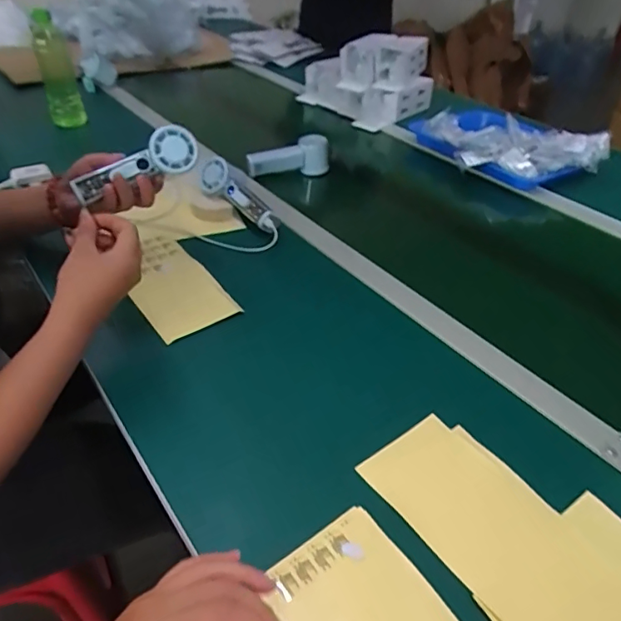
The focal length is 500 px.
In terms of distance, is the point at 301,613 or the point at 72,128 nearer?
the point at 301,613

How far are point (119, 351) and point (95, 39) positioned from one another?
50.40 inches

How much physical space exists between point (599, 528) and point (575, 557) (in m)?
0.038

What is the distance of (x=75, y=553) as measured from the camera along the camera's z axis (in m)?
0.627

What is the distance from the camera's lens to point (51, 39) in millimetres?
1122

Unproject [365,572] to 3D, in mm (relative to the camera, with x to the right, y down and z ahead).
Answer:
(42, 198, 380)

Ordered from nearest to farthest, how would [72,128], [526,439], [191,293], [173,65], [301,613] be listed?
[301,613] < [526,439] < [191,293] < [72,128] < [173,65]

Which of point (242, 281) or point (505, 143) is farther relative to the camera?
point (505, 143)

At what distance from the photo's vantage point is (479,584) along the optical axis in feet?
1.254

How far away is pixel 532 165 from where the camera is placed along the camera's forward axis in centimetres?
92.4

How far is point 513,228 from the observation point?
995 mm

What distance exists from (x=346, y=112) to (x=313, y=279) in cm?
71.8

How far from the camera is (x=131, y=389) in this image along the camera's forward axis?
0.635m

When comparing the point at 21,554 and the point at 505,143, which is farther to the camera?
the point at 505,143

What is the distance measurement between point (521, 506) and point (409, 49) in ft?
3.649

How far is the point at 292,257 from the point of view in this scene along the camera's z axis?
2.322 feet

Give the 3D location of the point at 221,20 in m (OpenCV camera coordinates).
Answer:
(-0.330, -1.081, 1.877)

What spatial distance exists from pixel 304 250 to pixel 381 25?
132.1 centimetres

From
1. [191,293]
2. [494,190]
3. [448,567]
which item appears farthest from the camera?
[494,190]

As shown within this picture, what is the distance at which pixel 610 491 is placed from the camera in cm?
47.4

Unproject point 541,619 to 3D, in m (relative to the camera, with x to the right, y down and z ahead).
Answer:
(0.168, 0.225, 0.366)

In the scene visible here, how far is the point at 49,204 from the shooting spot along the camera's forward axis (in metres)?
0.680
